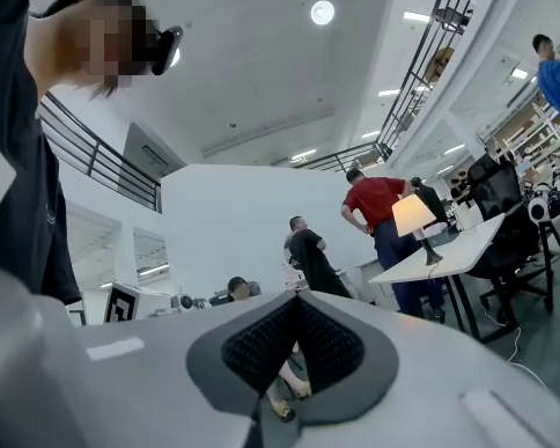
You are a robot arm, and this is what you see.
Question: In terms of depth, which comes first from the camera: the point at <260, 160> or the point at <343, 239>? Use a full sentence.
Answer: Comparing the point at <260, 160> with the point at <343, 239>, the nearer to the camera is the point at <343, 239>.

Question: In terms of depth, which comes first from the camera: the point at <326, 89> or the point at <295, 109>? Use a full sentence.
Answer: Comparing the point at <326, 89> with the point at <295, 109>, the nearer to the camera is the point at <326, 89>.

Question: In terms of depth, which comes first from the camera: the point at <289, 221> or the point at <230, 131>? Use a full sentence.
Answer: Comparing the point at <289, 221> with the point at <230, 131>, the nearer to the camera is the point at <289, 221>.

